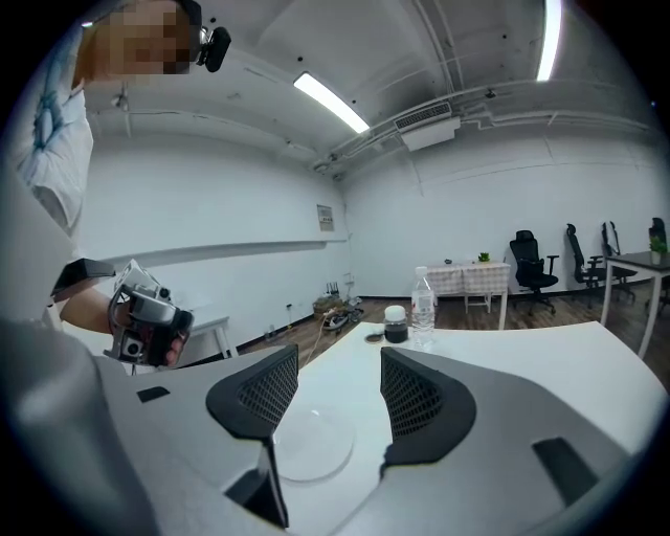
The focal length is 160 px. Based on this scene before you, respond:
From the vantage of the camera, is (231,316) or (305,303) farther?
(305,303)

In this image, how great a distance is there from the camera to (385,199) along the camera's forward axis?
293.8cm

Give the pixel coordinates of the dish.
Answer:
(309, 445)

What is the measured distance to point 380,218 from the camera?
3072 millimetres

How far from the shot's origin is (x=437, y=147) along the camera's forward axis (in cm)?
213.1

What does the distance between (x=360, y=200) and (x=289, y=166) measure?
1.629 meters

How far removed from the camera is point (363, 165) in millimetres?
3014

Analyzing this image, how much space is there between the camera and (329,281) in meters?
3.170

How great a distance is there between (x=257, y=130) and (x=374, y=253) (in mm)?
2970

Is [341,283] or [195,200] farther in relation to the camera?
[341,283]

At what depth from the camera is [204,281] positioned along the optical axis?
160.9 centimetres

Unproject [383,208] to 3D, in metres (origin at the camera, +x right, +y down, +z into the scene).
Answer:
(0.971, -1.233, 3.003)

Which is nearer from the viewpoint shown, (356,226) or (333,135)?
(333,135)

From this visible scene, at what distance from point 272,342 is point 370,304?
203.8 centimetres

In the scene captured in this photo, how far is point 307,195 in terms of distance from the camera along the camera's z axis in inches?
108.82

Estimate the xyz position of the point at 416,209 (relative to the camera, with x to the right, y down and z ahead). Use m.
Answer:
(1.476, -1.099, 2.615)

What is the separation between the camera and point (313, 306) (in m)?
2.871

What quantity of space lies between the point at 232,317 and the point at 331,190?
3.077 metres
